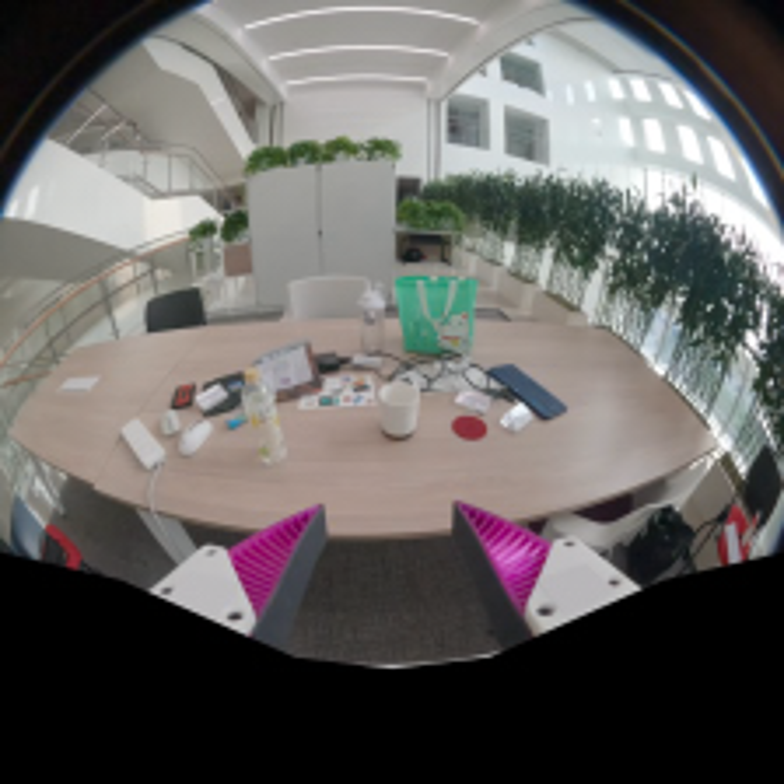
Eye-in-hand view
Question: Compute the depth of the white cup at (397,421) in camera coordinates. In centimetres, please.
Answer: 68 centimeters

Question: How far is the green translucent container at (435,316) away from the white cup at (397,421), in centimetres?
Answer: 45 centimeters

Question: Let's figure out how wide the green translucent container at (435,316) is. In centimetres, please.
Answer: 23 centimeters

